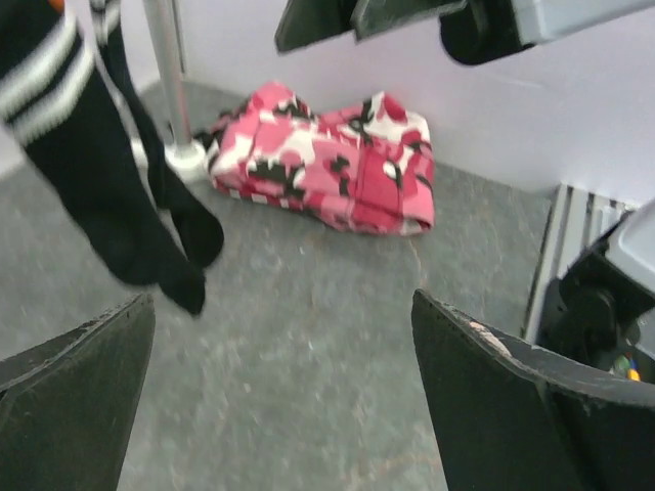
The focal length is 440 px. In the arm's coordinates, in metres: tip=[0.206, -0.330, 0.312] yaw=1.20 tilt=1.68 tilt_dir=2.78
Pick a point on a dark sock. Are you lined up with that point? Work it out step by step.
Dark sock: at (23, 55)
Where the gripper would land if lowered straight down: below the image
Gap right in the image ≈ -0.117 m
Gap up in the image ≈ 0.109 m
Image right, in the arm's axes = (cos(yaw), sin(yaw)) = (cos(1.20), sin(1.20)) = (0.362, 0.932)
Image up, in the arm's axes = (-sin(yaw), cos(yaw)) = (-0.932, 0.362)
Move = gap right × image right + gap up × image up = -0.117 × (0.362, 0.932) + 0.109 × (-0.932, 0.362) = (-0.144, -0.070) m
Target = tip + move = (0.206, -0.330) + (-0.144, -0.070) = (0.062, -0.400) m
Distance to move = √((-0.144)² + (-0.070)²) = 0.160 m
Lined up (within 0.02 m)? 0.160 ≥ 0.02, so no
